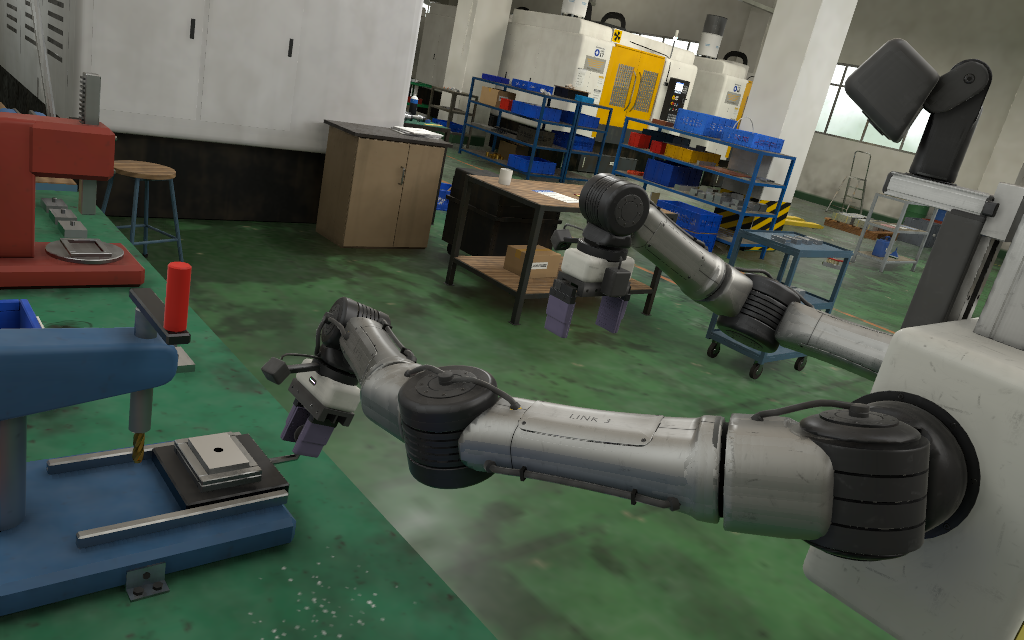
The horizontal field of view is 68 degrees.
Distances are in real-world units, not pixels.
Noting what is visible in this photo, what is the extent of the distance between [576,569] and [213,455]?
173.4 centimetres

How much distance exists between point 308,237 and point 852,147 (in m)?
14.123

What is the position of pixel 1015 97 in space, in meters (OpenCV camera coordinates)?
(9.012, -3.983, 13.686)

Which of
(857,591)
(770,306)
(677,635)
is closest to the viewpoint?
(857,591)

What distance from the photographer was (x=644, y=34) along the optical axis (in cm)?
2035.3

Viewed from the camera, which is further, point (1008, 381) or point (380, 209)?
point (380, 209)

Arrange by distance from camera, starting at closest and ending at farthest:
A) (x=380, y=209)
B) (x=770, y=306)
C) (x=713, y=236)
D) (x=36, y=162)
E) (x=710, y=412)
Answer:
(x=770, y=306) < (x=36, y=162) < (x=710, y=412) < (x=380, y=209) < (x=713, y=236)

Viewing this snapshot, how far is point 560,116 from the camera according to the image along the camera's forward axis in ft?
35.773

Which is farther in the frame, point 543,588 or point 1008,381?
point 543,588

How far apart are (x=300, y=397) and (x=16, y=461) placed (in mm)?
337

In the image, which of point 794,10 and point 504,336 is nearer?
point 504,336

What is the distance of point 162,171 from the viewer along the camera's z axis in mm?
4025

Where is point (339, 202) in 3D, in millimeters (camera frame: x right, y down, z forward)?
(-1227, -836, 5441)

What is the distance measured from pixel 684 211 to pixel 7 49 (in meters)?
6.321

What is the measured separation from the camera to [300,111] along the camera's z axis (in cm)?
542.6

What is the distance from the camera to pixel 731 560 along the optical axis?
2.716m

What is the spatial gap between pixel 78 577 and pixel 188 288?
0.327m

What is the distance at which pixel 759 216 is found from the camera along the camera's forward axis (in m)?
8.322

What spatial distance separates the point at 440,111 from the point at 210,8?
28.379 feet

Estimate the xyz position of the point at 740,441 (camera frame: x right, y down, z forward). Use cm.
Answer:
(18.4, 9.8, 61.6)

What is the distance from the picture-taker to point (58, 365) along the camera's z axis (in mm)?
795

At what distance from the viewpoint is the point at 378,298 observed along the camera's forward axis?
15.058 feet

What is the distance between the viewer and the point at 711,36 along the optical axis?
48.646ft
